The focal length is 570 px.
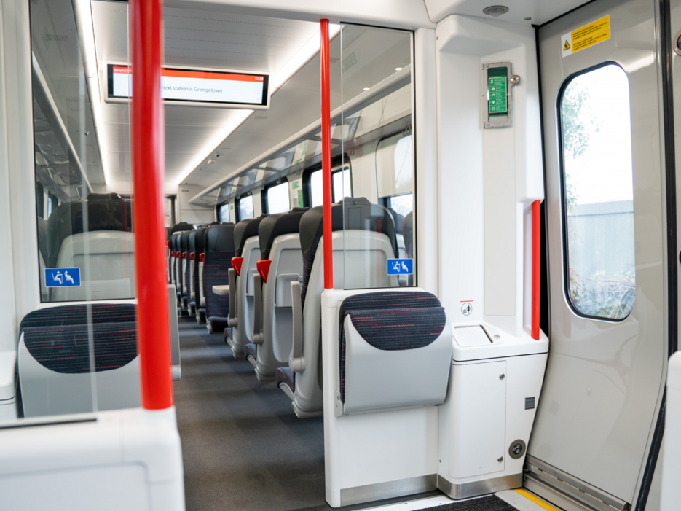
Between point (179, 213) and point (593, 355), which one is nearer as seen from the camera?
point (593, 355)

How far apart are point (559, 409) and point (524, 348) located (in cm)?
36

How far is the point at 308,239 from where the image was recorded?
3.50m

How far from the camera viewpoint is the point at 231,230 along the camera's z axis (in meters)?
8.12

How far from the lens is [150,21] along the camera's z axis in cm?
93

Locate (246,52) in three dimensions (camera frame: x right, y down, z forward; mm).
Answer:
(-818, -1779, 5007)

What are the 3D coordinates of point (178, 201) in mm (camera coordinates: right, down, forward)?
(-4588, -1527, 16306)

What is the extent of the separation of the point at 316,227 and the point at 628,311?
1.74m

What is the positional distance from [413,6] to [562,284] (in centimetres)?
166

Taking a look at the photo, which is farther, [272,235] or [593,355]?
[272,235]

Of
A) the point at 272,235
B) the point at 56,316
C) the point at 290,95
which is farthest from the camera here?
the point at 290,95

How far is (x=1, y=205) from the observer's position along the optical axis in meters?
1.83

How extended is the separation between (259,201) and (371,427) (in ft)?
28.5

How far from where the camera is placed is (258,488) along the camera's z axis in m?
3.13

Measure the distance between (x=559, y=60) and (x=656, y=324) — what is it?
1.43 m

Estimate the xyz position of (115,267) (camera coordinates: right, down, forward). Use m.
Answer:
(-0.49, 0.03, 1.27)

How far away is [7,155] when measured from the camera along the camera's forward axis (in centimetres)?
186

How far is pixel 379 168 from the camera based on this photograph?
9.94 feet

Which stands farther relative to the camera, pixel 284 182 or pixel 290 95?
pixel 284 182

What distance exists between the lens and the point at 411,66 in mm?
3024

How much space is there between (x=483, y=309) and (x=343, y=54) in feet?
5.08

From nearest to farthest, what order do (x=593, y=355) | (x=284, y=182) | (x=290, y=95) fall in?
(x=593, y=355) < (x=290, y=95) < (x=284, y=182)

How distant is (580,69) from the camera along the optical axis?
2786mm
